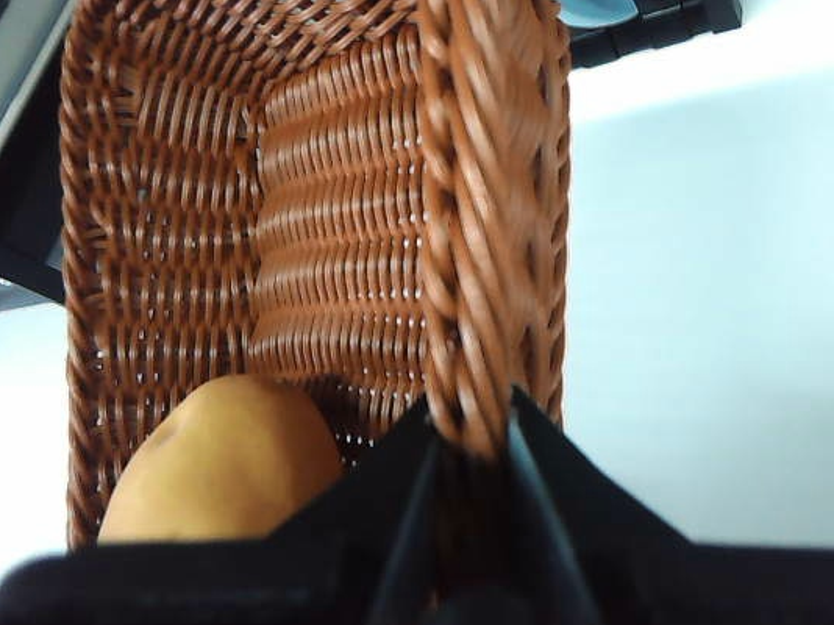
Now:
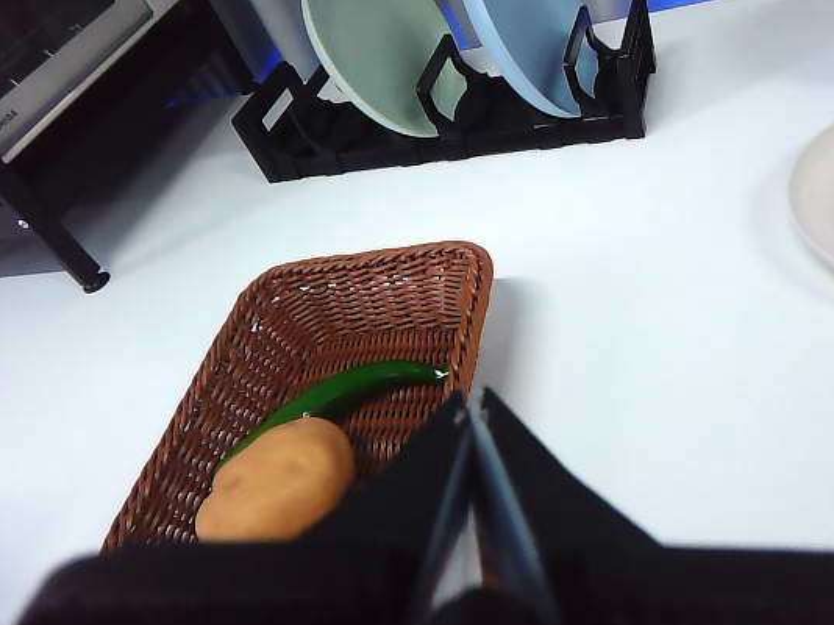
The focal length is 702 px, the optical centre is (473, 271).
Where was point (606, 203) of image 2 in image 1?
[689, 155]
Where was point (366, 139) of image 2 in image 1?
hidden
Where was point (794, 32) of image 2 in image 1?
out of view
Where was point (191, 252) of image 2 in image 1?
hidden
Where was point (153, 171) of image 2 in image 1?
hidden
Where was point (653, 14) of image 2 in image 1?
out of view
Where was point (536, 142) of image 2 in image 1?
[581, 57]
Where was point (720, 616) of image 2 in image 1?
on the gripper
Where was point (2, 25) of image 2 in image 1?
out of view
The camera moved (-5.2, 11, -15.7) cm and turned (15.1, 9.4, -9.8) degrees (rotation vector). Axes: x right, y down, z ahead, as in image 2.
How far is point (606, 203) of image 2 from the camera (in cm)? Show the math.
Same point in image 1: (689, 155)
Lens distortion: small
Corrected for the turn = (689, 155) rotated by (-15.1, -9.4, 9.8) degrees = (568, 369)
Parallax in y = 369 - 203 = 166 px
Pixels from centre = 369 - 271 = 98 px
Depth = (focal length * move down - pixels from centre * move ahead) / parallax = (702 * 11 - 98 * (-15.7)) / 166 = (7722 - (-1538.6)) / 166 = 9260.6 / 166 = 55.8 cm
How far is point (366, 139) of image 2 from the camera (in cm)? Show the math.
Same point in image 1: hidden, so can't triangulate
Depth ≈ 69.8 cm
